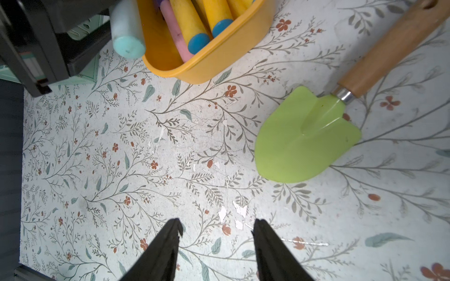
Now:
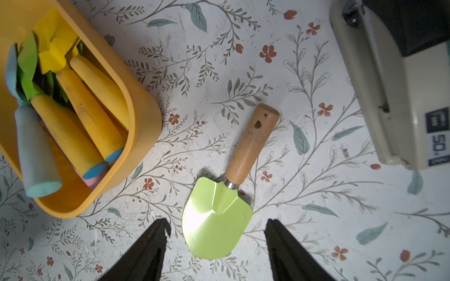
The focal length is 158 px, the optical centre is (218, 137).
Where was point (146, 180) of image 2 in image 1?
[229, 87]
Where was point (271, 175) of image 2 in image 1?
[399, 102]
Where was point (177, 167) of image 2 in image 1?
[269, 78]
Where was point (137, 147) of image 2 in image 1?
[256, 18]
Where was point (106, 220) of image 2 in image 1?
[175, 121]
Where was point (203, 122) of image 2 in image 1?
[319, 30]
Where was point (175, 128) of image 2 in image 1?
[281, 35]
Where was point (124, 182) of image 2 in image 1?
[206, 85]
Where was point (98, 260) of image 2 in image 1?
[156, 157]
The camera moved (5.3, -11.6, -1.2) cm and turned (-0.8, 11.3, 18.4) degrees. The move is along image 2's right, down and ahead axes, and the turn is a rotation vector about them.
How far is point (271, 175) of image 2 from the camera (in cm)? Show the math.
In image 1: (399, 102)
Lens distortion: small
Without the rotation = (399, 102) rotated by (0.8, -11.3, -18.4) degrees = (324, 63)
Disparity in y = 63 - 175 = -112 px
Pixels from centre = 63 - 137 = -74 px
Depth = (focal length × move down - pixels from centre × move ahead) / disparity = (158 × (-11.6) - (-74) × (-1.2)) / (-112) = (-1832.8 - 88.8) / (-112) = -1921.6 / (-112) = 17.2 cm
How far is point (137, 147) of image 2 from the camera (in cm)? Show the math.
In image 1: (256, 18)
Lens distortion: small, but non-square pixels can throw off triangulation
Depth by eye ≈ 15.8 cm
